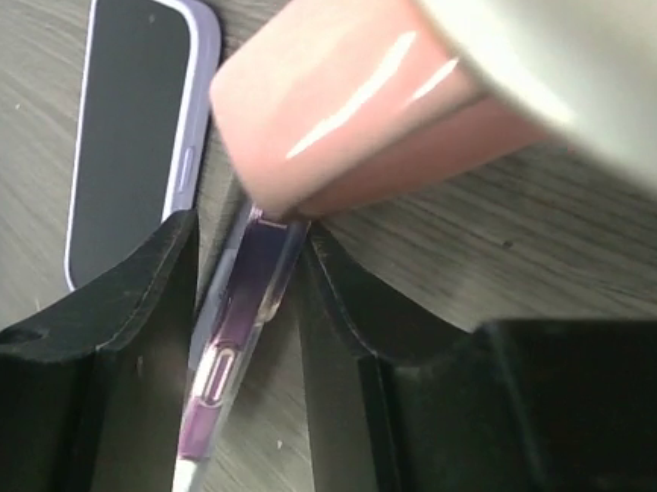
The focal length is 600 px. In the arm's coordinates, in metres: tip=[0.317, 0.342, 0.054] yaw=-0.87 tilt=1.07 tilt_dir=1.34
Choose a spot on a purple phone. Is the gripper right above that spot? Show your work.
Purple phone: at (260, 254)
Where the gripper would land: (337, 217)
Gap right in the picture ≈ 0.010 m (measured in the arm's xy plane; from this camera angle, the point appears left of the landing spot)
Gap up in the picture ≈ -0.002 m
Picture right, in the arm's axes = (cos(yaw), sin(yaw)) = (cos(-0.87), sin(-0.87)) = (0.645, -0.764)
Picture up, in the arm's axes = (-sin(yaw), cos(yaw)) = (0.764, 0.645)
Move = gap right * picture right + gap up * picture up = 0.010 * (0.645, -0.764) + (-0.002) * (0.764, 0.645) = (0.005, -0.009) m
Goal = tip + move = (0.317, 0.342) + (0.005, -0.009) = (0.322, 0.333) m
Length of the move = sqrt(0.005^2 + (-0.009)^2) = 0.010 m
Lined up (within 0.02 m)? 0.010 < 0.02, so yes
